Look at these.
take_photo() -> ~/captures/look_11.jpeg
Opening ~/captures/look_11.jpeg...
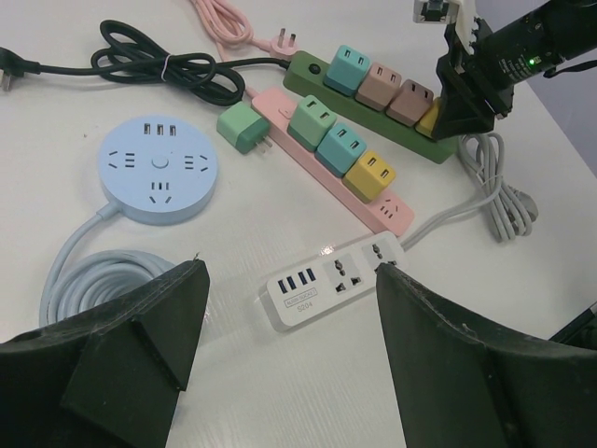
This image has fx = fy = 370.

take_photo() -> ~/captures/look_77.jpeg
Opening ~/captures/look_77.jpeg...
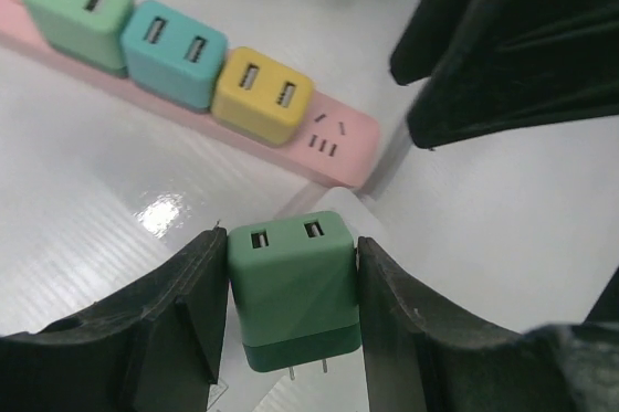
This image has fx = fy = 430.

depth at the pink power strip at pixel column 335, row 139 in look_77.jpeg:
243mm
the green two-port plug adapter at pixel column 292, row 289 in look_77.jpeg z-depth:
133mm
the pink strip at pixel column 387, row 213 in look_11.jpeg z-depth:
412mm
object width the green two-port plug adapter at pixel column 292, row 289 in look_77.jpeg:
38mm
